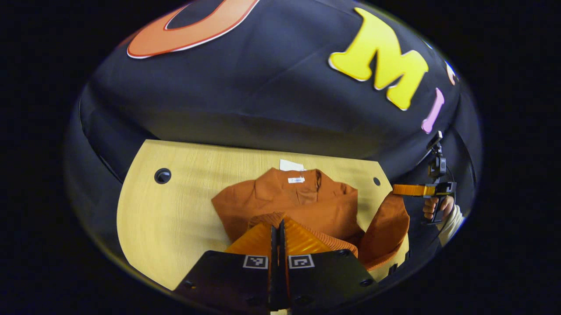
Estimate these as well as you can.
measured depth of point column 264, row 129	399 mm
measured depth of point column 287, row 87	269 mm
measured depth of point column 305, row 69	223 mm
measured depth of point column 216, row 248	261 mm
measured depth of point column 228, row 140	446 mm
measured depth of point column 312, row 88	267 mm
